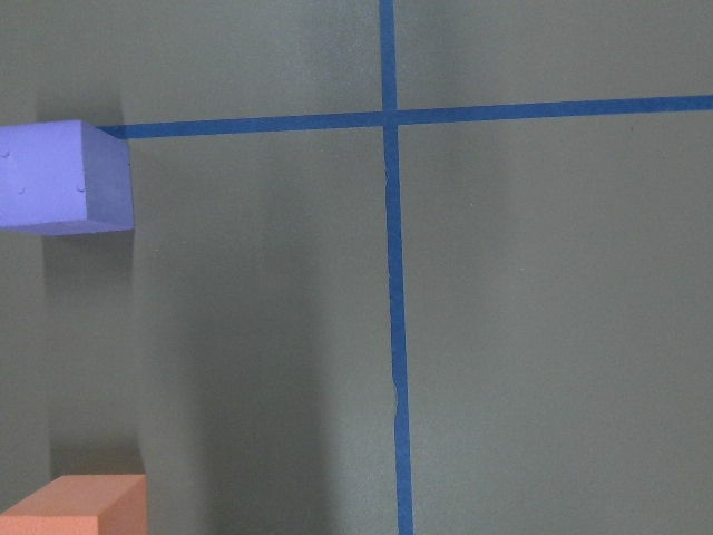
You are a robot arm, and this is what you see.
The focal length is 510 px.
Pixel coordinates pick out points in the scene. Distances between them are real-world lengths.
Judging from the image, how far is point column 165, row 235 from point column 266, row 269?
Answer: around 3.0 inches
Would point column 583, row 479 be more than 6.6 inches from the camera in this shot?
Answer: yes
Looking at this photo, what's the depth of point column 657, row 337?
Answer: around 13.9 inches
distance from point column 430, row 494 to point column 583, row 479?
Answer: around 4.1 inches
